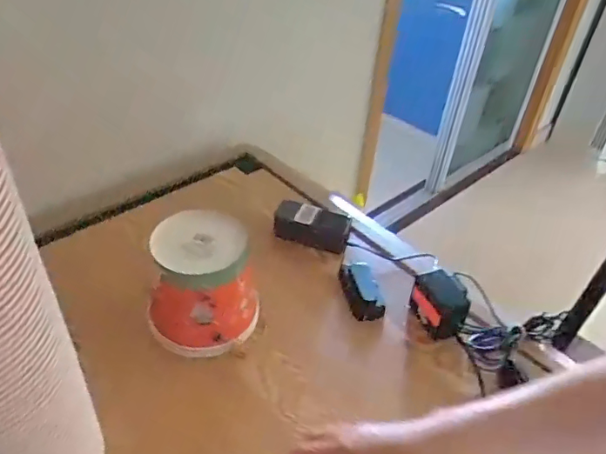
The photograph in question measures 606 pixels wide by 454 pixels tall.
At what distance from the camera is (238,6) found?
722 millimetres

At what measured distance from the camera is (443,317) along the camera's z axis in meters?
0.789

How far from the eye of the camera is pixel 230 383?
27.53 inches

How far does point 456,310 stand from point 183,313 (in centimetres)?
39.2

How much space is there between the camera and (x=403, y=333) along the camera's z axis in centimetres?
80.3

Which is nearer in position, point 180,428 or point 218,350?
point 180,428

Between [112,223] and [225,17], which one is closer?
[225,17]

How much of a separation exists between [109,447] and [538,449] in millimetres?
456

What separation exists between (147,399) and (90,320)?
379 mm

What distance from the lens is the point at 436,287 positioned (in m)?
0.798

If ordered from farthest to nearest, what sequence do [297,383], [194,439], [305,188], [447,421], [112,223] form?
1. [305,188]
2. [112,223]
3. [297,383]
4. [194,439]
5. [447,421]

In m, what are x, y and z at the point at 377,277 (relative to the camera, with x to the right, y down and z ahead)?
(0.120, 0.083, 0.866)

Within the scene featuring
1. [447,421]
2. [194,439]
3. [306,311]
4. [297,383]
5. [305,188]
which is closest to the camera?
[447,421]

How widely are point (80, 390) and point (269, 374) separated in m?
0.255

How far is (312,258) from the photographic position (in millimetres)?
864

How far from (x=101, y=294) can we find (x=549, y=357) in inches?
30.60

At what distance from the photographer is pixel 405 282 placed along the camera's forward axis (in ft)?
2.819

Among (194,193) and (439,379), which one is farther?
(194,193)

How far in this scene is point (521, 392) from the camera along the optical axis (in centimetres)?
46.4

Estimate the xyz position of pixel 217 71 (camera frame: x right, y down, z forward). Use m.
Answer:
(-0.147, -0.266, 0.895)

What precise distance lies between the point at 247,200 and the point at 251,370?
0.417 metres

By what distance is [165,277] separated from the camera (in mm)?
659

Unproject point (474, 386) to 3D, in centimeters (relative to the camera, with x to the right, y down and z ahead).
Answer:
(23.3, 21.7, 73.6)
